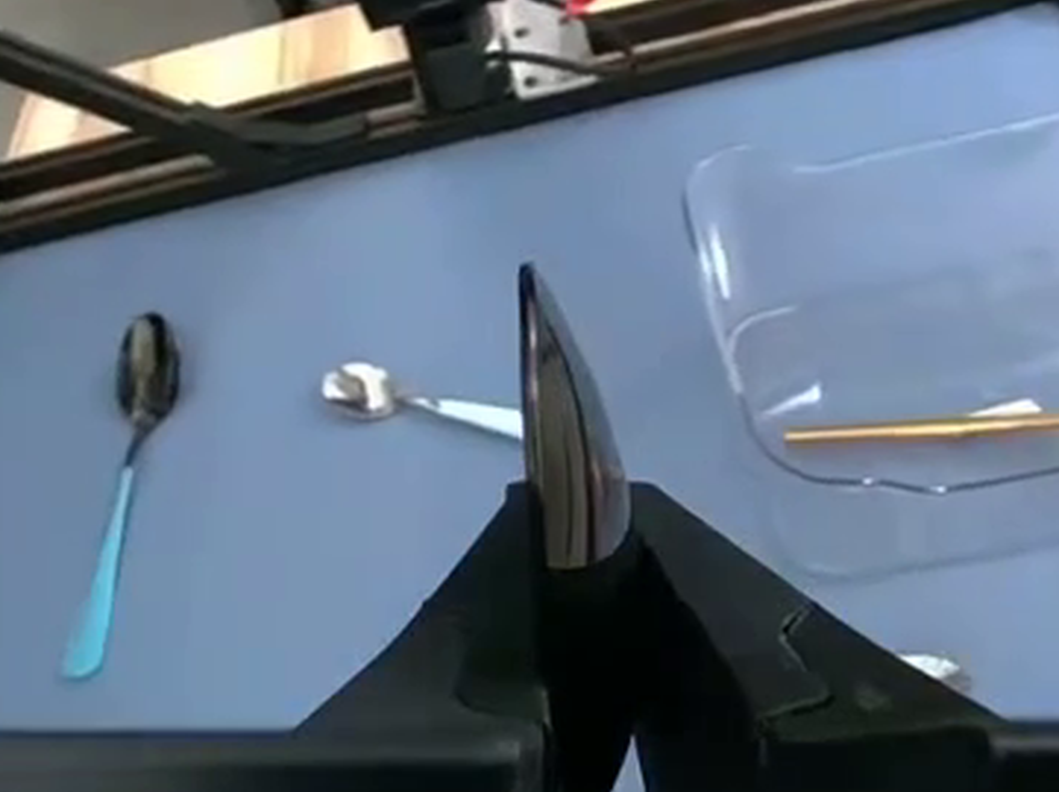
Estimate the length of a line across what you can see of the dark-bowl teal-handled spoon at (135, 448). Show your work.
True size ~ 19.5 cm
Edge pixels: (94, 674), (159, 316)
Size in the image = sqrt((159 - 94)**2 + (674 - 316)**2) = 364 px
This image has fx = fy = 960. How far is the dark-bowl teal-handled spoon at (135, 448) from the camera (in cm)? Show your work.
Depth = focal length * true size / size in the image = 960 * 19.5 / 364 = 51.4 cm
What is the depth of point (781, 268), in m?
0.50
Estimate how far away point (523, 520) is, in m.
0.09
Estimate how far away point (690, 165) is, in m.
0.56
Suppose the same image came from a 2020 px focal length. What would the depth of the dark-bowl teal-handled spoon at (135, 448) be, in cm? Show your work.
Depth = focal length * true size / size in the image = 2020 * 19.5 / 364 = 108.2 cm
